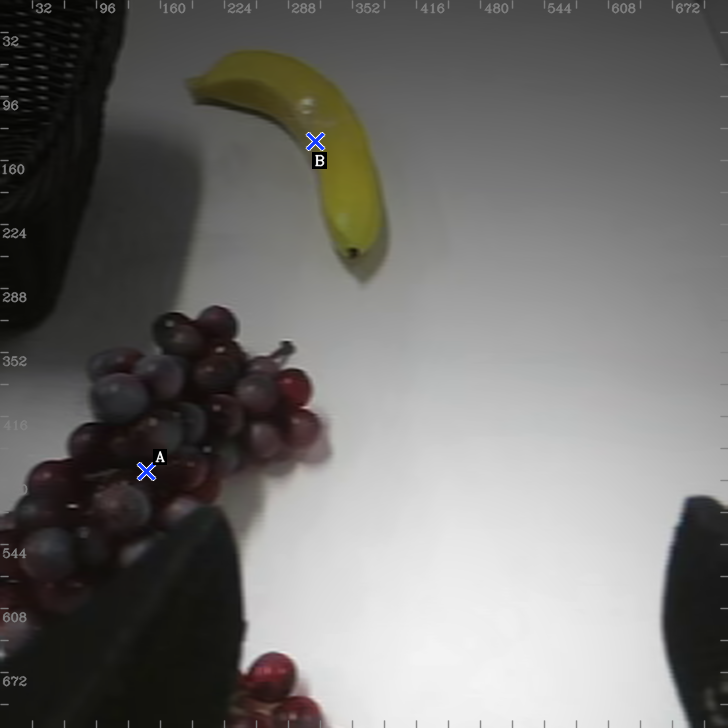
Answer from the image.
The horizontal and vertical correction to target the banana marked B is seven centimetres left and zero centimetres up.
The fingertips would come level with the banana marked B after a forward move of forty centimetres.
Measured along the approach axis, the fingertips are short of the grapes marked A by nineteen centimetres.
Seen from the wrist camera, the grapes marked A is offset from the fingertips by eleven centimetres left.
